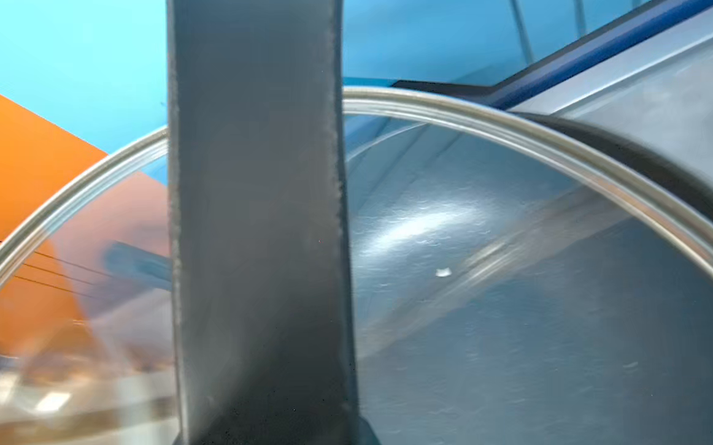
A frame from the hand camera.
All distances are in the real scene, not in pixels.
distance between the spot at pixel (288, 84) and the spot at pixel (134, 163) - 0.099 metres
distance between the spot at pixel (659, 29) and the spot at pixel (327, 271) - 0.387 metres
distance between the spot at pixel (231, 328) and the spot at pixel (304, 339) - 0.013 metres
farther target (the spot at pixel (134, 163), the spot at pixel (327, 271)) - The spot at pixel (134, 163)
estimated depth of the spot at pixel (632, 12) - 0.352 metres
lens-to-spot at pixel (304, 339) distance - 0.075 metres
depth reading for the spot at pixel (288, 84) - 0.077 metres
